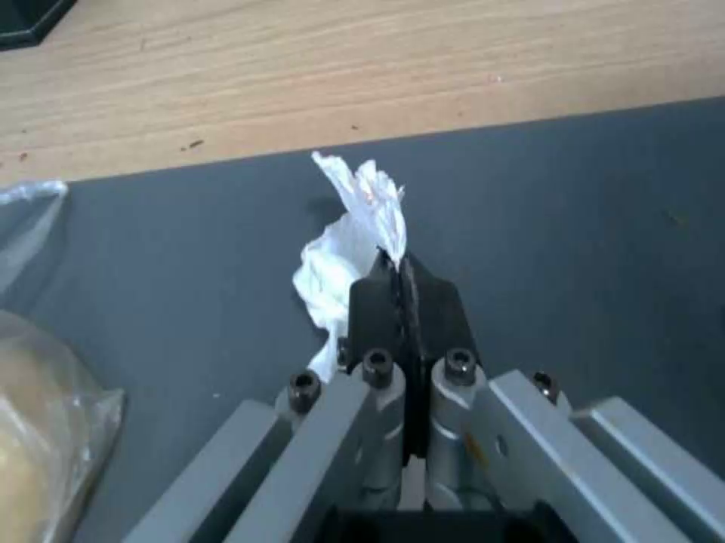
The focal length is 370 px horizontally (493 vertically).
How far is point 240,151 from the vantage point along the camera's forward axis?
18.5cm

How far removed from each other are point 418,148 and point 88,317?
0.15 metres

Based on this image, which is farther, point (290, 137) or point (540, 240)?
point (290, 137)

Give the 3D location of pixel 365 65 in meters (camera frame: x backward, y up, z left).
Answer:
(-0.208, 0.085, -0.002)

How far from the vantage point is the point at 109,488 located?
0.11m

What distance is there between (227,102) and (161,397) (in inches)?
5.34

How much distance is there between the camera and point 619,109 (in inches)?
6.32

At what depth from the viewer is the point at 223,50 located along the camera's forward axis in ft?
0.80

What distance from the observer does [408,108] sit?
0.18 metres

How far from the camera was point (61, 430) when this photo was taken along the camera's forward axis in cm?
10.7

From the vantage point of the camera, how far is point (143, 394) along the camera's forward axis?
0.410 ft

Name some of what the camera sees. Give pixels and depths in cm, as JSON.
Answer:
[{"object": "dark grey mat", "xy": [566, 225], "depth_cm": 13.4}]

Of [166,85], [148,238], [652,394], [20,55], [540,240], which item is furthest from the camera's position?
[20,55]

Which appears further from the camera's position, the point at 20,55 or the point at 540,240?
the point at 20,55

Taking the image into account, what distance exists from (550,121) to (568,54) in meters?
0.05

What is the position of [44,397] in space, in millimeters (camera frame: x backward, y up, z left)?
(-108, -30, 95)

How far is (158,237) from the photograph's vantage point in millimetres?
161

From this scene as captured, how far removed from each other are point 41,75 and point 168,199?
18.6 centimetres
